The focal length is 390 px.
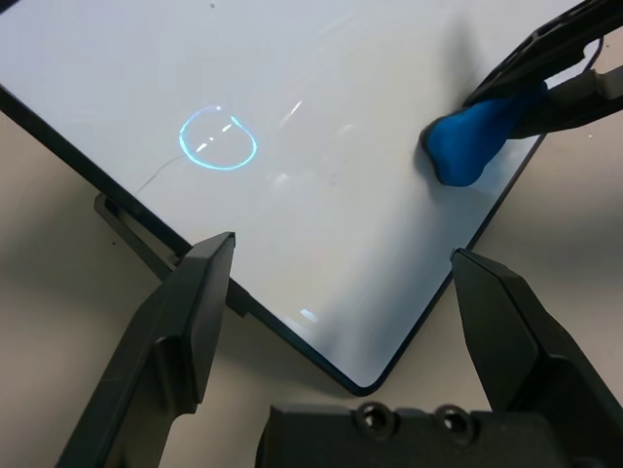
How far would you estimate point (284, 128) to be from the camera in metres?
0.172

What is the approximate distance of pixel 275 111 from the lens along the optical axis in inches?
6.67

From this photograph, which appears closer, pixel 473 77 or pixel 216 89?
pixel 216 89

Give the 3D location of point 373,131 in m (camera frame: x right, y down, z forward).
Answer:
(0.031, -0.053, 0.194)

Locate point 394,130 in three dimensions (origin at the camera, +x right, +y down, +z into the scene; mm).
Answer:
(43, -55, 200)

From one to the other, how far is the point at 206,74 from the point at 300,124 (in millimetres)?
45

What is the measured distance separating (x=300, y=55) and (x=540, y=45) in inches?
4.29

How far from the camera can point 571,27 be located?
6.37 inches

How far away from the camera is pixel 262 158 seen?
0.548ft

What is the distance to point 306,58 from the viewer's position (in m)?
0.176

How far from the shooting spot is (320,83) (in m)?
0.179

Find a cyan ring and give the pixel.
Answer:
[216, 139]

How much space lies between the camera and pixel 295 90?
17.4 centimetres

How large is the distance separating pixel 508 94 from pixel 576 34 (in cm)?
3.9

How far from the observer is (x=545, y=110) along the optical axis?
0.640 feet
